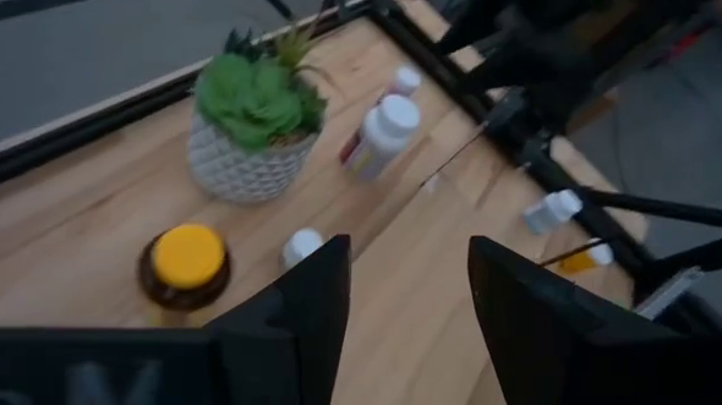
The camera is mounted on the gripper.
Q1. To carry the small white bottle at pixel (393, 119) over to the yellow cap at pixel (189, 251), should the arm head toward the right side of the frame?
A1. no

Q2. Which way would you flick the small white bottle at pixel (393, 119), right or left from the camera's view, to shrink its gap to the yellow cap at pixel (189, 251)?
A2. left

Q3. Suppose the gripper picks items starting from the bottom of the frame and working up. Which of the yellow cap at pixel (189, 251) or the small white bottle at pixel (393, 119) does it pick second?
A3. the small white bottle

